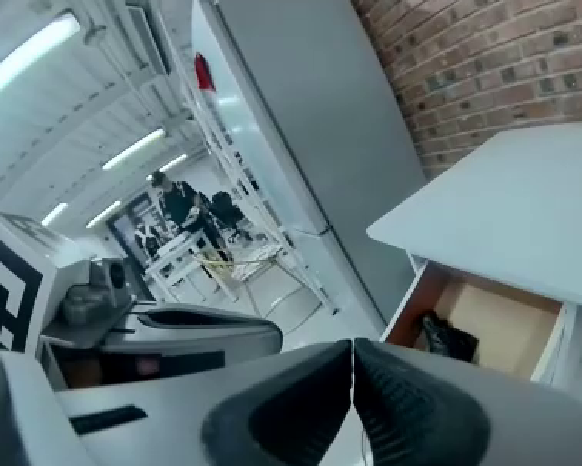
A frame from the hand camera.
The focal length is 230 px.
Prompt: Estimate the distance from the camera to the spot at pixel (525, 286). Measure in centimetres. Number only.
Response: 14.3

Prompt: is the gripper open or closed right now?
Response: it's closed, with the two dark fingertips touching or nearly touching.

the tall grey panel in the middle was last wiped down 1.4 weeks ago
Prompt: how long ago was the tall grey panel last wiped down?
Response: it was last wiped down 1.4 weeks ago.

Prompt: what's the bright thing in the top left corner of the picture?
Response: it's a long ceiling light.

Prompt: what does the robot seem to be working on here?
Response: opening or closing a drawer

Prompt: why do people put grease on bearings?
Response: it cuts down friction and wear so the parts turn smoothly and last longer.

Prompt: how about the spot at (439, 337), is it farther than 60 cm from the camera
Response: no

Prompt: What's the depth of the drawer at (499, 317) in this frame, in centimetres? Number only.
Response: 30.7

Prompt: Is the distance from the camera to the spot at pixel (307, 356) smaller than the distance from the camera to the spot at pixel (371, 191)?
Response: yes

